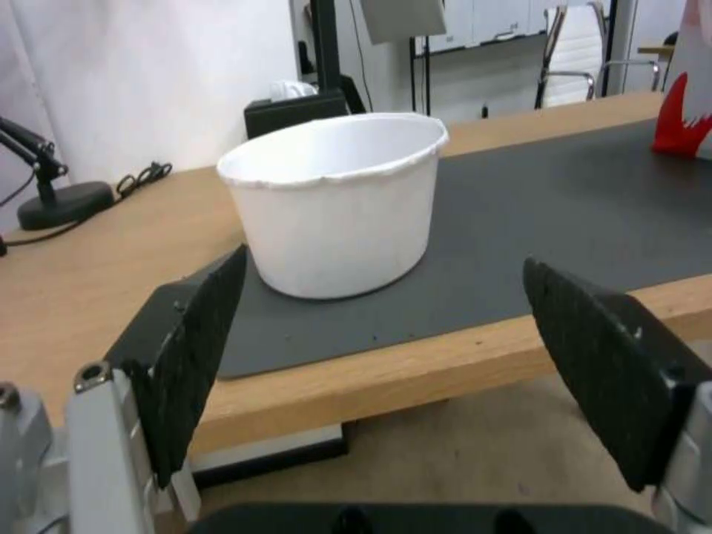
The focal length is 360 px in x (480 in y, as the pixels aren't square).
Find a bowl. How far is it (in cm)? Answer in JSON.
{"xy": [337, 208], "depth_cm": 27.8}
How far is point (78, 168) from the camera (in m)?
0.792
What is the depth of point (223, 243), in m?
0.464
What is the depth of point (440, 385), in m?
0.255
